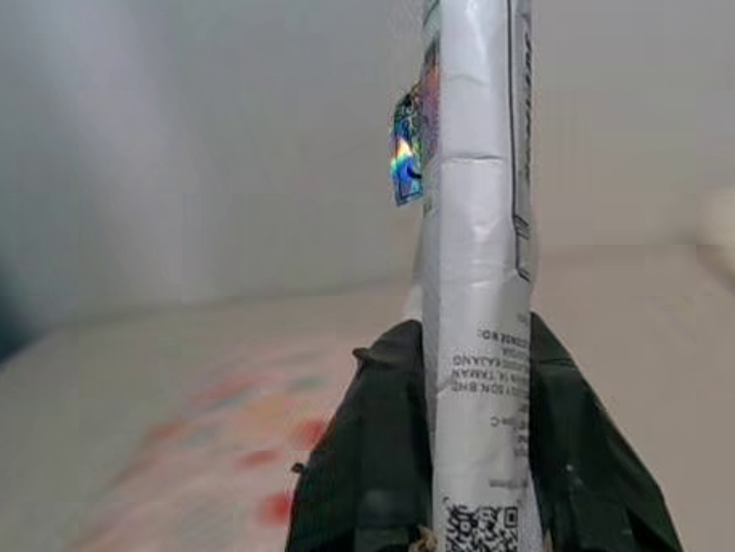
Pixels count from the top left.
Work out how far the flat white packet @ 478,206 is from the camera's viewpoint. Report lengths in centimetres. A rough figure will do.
8cm from the camera.
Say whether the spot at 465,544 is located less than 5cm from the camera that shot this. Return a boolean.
false
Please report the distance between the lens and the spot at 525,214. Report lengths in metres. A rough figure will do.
It's 0.08m away.
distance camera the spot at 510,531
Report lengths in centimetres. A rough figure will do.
Maybe 7cm.
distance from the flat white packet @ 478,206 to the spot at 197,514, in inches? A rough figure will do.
They're about 19in apart.
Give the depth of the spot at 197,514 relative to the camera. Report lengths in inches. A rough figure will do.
Roughly 20in.
